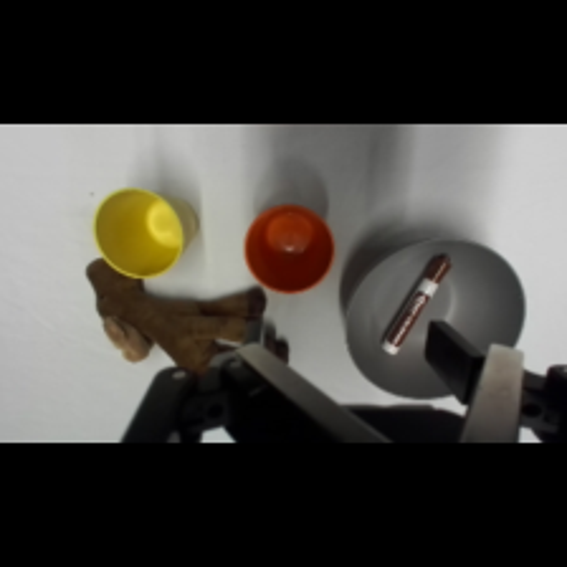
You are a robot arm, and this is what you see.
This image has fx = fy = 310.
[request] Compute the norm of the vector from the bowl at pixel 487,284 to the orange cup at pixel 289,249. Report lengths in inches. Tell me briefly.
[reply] About 8.4 inches apart.
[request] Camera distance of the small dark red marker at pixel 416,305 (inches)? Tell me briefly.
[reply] Roughly 13.4 inches.
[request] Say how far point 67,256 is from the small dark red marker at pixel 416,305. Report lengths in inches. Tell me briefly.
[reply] Approximately 15.8 inches.
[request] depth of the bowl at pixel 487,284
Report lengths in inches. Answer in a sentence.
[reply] It's roughly 12.8 inches from the lens.
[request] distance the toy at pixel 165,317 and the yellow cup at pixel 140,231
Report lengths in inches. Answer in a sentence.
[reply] I'd say 3.7 inches.
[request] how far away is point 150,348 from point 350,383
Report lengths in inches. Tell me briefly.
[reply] Looks like 9.8 inches.
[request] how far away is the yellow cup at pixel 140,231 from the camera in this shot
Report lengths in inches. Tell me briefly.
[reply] Roughly 12.7 inches from the viewpoint.
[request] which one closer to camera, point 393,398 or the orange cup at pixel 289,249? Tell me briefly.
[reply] Closer: the orange cup at pixel 289,249
